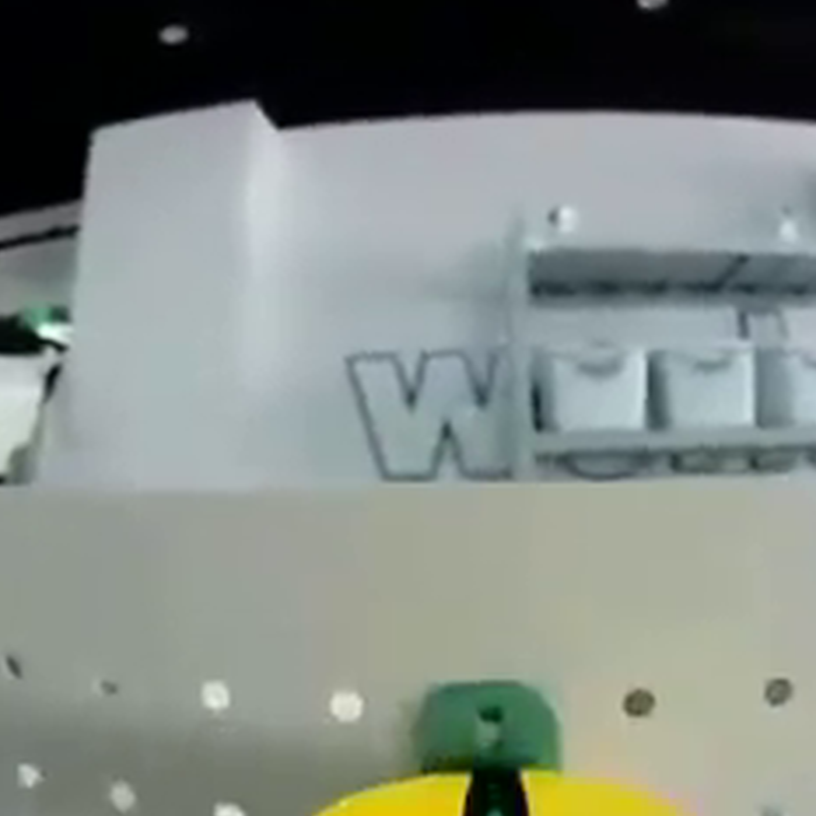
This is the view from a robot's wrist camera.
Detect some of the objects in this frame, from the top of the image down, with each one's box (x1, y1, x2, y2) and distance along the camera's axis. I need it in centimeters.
1. white storage bin: [536, 343, 648, 434], 202.0 cm
2. white storage bin: [651, 343, 756, 431], 203.5 cm

